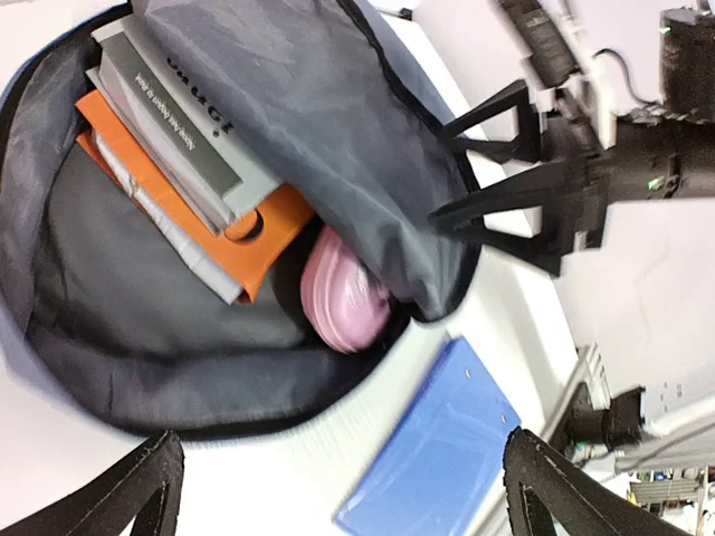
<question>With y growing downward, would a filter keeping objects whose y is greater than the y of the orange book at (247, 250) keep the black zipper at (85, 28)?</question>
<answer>no</answer>
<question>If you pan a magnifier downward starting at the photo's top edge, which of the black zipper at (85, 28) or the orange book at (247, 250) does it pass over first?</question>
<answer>the black zipper</answer>
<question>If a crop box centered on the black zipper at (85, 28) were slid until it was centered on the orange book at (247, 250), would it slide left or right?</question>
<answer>right</answer>
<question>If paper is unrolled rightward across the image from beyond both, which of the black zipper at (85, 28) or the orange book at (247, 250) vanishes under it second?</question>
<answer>the orange book</answer>
